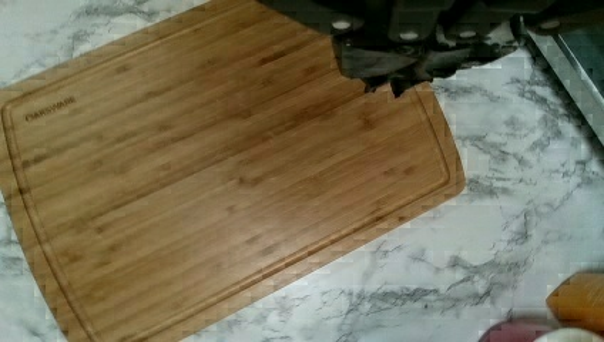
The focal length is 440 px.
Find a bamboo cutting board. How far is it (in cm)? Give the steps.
Location: (208, 167)
Endpoints: (164, 22), (277, 287)
Apparent span = √((277 − 164)² + (287 − 22)²) = 288 px
True span ≈ 29.2 cm
Distance = focal length × true span / apparent span = 440 × 29.2 / 288 = 44.6 cm
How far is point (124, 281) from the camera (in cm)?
41.0
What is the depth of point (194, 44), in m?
0.45
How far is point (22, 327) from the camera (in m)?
0.41
